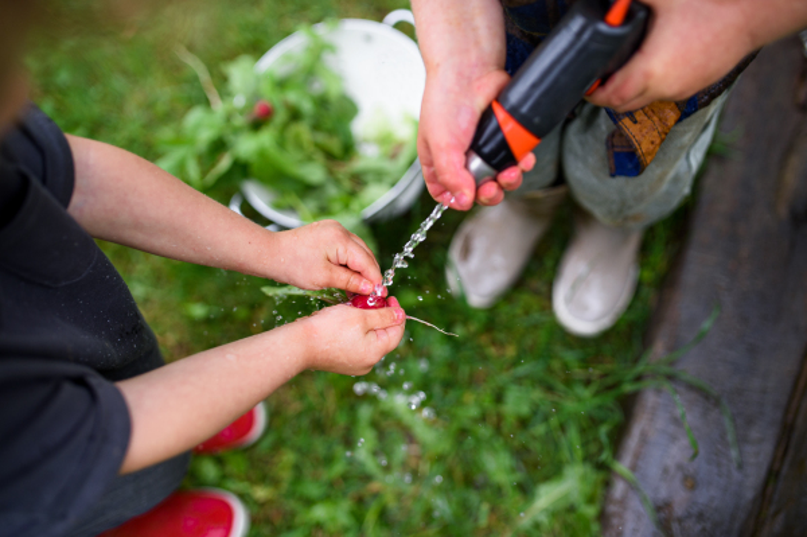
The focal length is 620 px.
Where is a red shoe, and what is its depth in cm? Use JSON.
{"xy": [237, 432], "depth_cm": 72.7}
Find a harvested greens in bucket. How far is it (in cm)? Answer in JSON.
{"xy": [289, 136], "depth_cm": 75.1}
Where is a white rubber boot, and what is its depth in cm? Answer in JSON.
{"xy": [596, 276], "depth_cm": 74.5}
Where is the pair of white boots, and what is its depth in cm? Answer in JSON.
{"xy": [576, 276], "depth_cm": 75.7}
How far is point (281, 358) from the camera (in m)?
0.462
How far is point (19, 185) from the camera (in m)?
0.407
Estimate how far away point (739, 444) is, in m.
0.635
